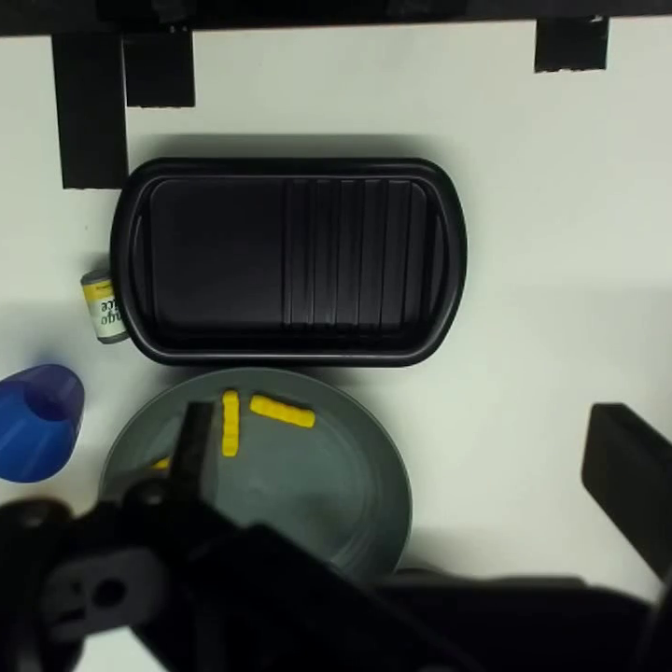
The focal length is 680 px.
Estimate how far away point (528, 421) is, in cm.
56.4
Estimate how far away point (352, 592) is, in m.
0.087
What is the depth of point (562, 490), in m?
0.581
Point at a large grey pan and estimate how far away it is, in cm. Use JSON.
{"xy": [315, 482], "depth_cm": 57.6}
